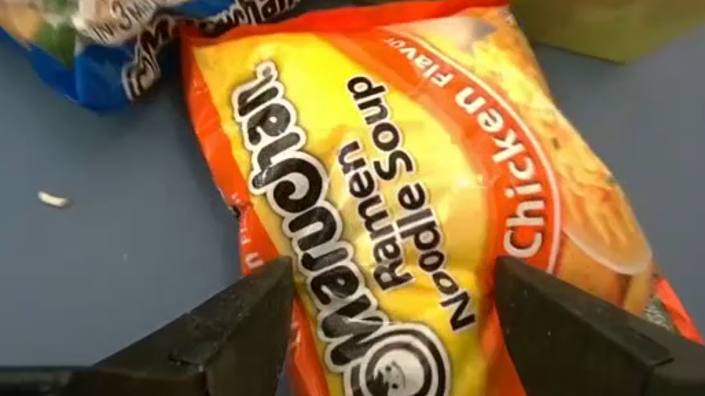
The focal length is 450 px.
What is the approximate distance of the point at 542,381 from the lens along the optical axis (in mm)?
83

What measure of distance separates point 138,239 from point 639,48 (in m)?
0.219

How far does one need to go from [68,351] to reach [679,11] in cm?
23.8

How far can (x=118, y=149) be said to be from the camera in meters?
0.117

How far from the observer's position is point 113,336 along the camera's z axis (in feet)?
0.339

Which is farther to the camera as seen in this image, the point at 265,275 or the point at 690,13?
the point at 690,13

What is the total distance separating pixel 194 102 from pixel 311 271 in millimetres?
52

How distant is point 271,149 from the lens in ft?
0.333

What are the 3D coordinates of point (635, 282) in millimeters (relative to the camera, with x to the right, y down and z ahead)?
(70, 21, 109)

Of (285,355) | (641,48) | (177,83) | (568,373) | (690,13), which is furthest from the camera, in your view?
(641,48)

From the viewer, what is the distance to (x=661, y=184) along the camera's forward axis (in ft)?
0.629

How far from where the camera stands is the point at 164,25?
0.103 m

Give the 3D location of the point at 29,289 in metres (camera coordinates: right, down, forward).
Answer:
(-0.074, 0.021, 0.101)

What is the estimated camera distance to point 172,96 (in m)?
0.126

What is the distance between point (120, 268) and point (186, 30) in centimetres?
6.1

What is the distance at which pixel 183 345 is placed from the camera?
2.48 inches

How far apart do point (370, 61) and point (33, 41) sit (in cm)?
7.3

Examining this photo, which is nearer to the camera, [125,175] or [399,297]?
[399,297]

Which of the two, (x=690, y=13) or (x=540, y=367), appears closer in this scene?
(x=540, y=367)

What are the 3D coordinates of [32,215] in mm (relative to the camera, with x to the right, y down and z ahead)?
(-76, 4, 106)

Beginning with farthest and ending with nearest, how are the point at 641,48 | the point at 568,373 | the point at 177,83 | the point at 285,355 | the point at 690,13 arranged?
the point at 641,48
the point at 690,13
the point at 177,83
the point at 285,355
the point at 568,373

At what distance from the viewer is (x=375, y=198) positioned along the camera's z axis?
0.096 m
